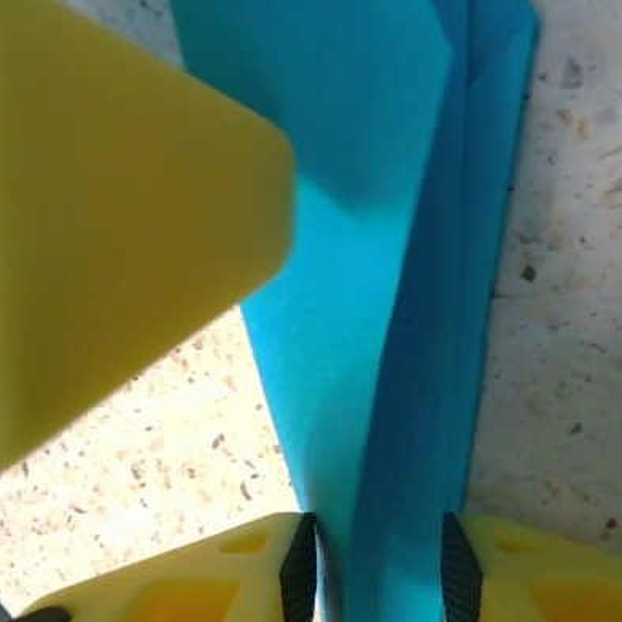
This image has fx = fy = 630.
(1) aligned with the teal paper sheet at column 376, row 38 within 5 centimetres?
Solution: no
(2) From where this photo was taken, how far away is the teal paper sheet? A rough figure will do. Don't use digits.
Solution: eight centimetres
